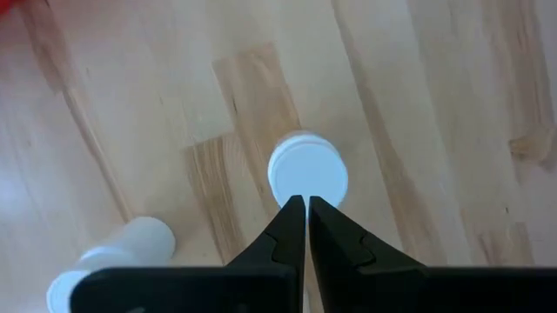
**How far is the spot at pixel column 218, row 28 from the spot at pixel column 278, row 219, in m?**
0.156

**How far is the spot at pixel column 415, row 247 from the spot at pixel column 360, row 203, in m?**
0.056

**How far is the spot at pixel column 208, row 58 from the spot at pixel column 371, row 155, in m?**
0.132

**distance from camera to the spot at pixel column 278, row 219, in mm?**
83

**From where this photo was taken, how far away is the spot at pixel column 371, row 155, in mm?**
203

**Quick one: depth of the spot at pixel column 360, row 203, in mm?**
208

